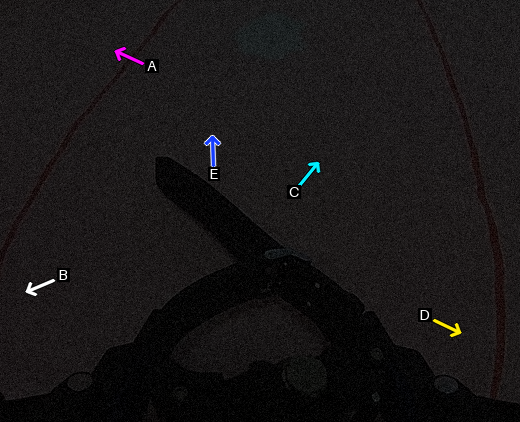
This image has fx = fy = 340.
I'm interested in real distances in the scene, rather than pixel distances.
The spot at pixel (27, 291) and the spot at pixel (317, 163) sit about 16 cm from each other.
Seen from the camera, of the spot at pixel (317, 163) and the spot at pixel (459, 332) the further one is the spot at pixel (317, 163).
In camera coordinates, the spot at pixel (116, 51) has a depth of 25 cm.
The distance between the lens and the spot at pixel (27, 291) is 14 cm.
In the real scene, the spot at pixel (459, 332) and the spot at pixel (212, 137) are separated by 16 cm, point to point.
